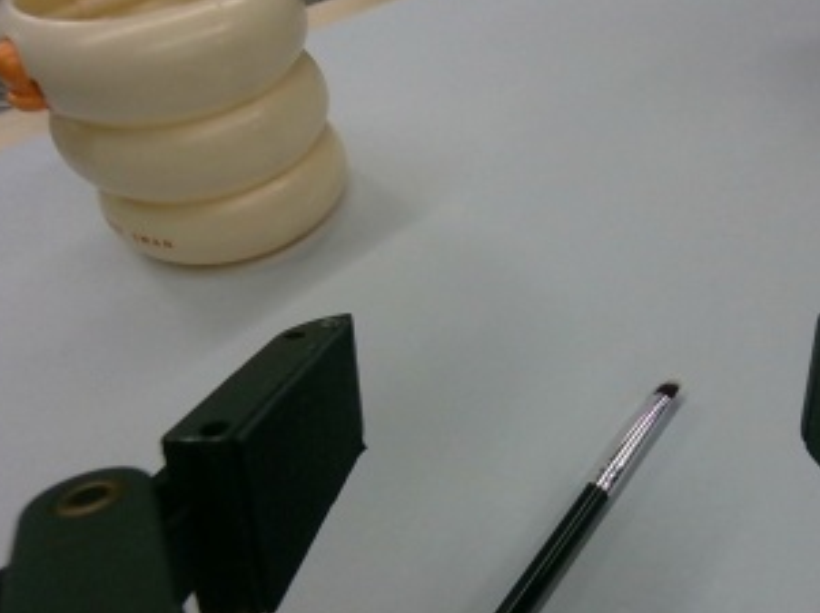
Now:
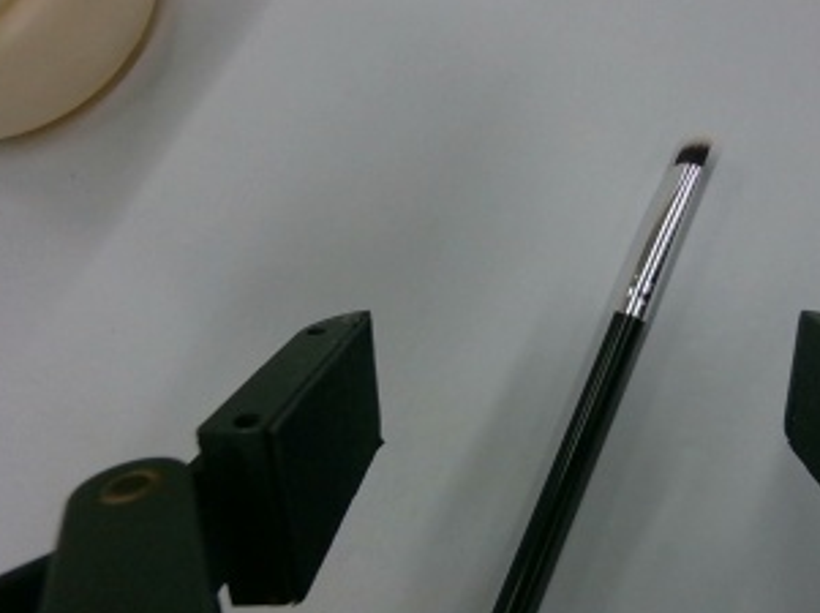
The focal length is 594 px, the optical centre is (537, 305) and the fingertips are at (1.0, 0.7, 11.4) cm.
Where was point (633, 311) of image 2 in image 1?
[602, 485]
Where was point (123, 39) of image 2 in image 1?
[299, 226]
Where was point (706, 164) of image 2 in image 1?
[676, 398]
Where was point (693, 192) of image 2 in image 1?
[661, 415]
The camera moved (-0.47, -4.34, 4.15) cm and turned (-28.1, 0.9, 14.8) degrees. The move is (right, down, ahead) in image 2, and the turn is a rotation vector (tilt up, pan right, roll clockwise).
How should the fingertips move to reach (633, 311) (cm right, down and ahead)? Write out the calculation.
Match in image 1: (602, 485)
Lens distortion: small
With the camera's turn undone = (602, 485) rotated by (28.1, -0.9, -14.8) degrees = (597, 169)
Disparity in y = 169 − 311 = -142 px
Pixels from centre = 169 − 305 = -136 px
Depth = (focal length × move down − pixels from centre × move ahead) ÷ disparity = (594 × (-4.34) − (-136) × 4.15) ÷ (-142) = (-2577.96 − (-564.4)) ÷ (-142) = -2013.56 ÷ (-142) = 14.2 cm
Right of the camera = (x − centre x) × depth ÷ focal length = (633 − 537) × 14.2 ÷ 594 = 2.3 cm
Down from the camera = (y − centre y) × depth ÷ focal length = (311 − 305) × 14.2 ÷ 594 = 0.1 cm
Offset = (right, down, depth) − fingertips = (2.3, 0.1, 14.2) − (1.0, 0.7, 11.4) = (1.3, -0.6, 2.8) cm
Is that point where the fingertips would close? no
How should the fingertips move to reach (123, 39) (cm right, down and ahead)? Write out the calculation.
Match in image 1: (299, 226)
Lens distortion: small
With the camera's turn undone = (299, 226) rotated by (28.1, -0.9, -14.8) degrees = (186, -33)
Disparity in y = -33 − 39 = -72 px
Pixels from centre = -33 − 305 = -338 px
Depth = (focal length × move down − pixels from centre × move ahead) ÷ disparity = (594 × (-4.34) − (-338) × 4.15) ÷ (-72) = (-2577.96 − (-1402.7)) ÷ (-72) = -1175.26 ÷ (-72) = 16.3 cm
Right of the camera ≈ -11.5 cm
Down from the camera ≈ -7.4 cm
Offset = (right, down, depth) − fingertips = (-11.5, -7.4, 16.3) − (1.0, 0.7, 11.4) = (-12.5, -8.1, 4.9) cm
Is that point where the fingertips would close? no
